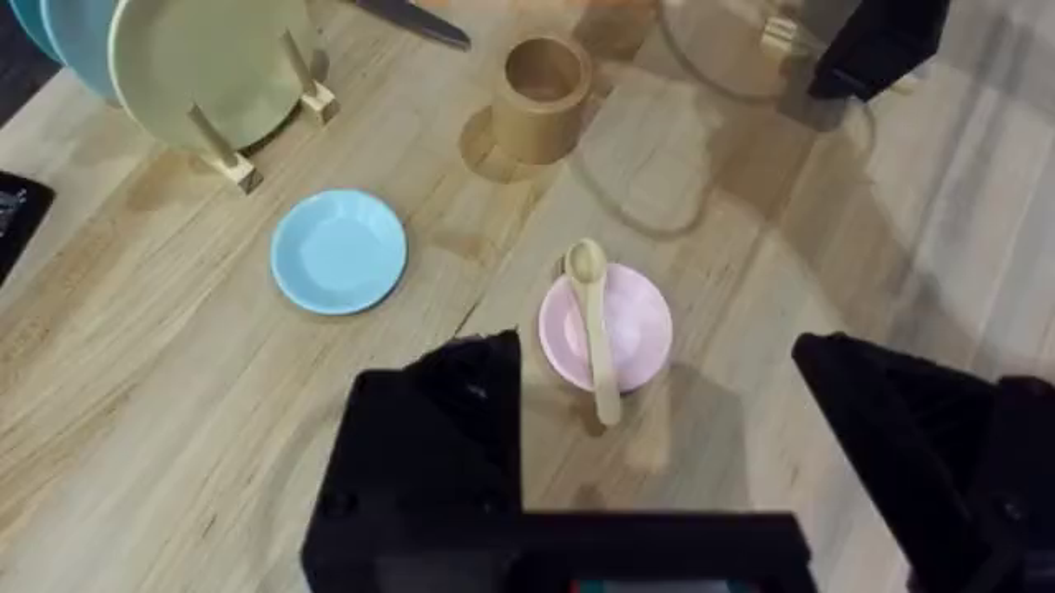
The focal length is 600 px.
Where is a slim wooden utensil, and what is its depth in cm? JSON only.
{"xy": [592, 323], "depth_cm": 34.7}
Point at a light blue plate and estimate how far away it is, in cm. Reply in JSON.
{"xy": [338, 252], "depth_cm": 36.3}
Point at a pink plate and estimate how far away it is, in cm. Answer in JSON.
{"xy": [635, 331], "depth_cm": 35.7}
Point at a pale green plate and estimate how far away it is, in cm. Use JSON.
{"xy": [206, 58], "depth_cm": 31.5}
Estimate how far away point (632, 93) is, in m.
0.41
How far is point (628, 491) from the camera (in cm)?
33.6
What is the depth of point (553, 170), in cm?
39.1
